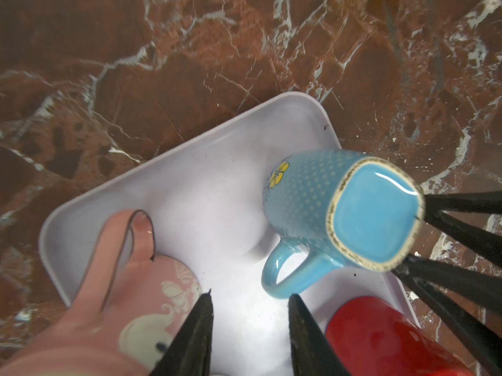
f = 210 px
What sideways direction in this view does the pink ghost-patterned mug located at [117, 309] need to be moved for it to be in line with the gripper? Right.
To reach the pink ghost-patterned mug located at [117, 309], which way would the blue mug located at [312, 195] need to slide across the image, right or left? Left.
With the pink ghost-patterned mug located at [117, 309] as the fixed target, is the blue mug located at [312, 195] moved down or up in the image? Down.
Assess: does a 2 inches forward motion of the gripper leave the fingertips short of the blue mug located at [312, 195]? (yes/no) No.
